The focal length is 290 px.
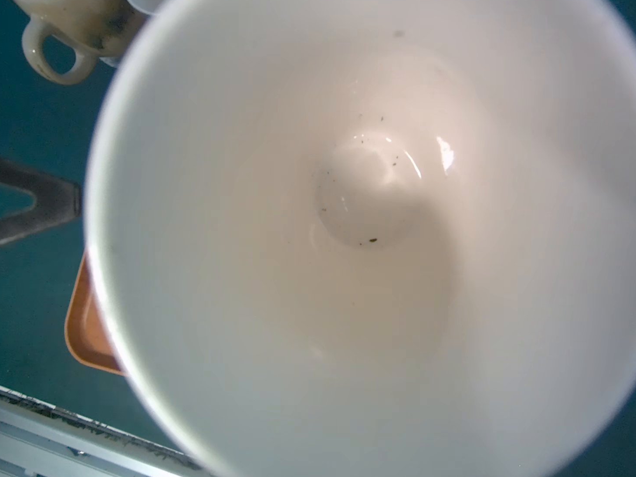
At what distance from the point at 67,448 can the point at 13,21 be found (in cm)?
46.4

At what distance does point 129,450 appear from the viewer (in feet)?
1.046

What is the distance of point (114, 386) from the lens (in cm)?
32.7

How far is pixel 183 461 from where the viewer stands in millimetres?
307

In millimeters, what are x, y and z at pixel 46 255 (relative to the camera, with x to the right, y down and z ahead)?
(-286, 16, 354)

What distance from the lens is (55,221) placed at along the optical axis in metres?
0.137

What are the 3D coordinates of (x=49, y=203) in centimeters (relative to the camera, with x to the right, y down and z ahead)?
(-11.1, -1.5, 13.7)

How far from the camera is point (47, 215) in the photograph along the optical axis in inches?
5.33

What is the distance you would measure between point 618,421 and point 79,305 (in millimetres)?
508

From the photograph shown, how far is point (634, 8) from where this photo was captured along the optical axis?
0.796 feet

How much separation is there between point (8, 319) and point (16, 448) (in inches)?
4.63

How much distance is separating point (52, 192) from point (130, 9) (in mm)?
262

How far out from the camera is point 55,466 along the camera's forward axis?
333 mm

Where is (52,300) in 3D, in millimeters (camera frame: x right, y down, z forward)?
(-272, 58, 348)

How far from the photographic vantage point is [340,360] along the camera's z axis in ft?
0.208

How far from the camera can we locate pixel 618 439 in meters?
0.229

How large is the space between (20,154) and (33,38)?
149 mm

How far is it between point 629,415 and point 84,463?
0.495m
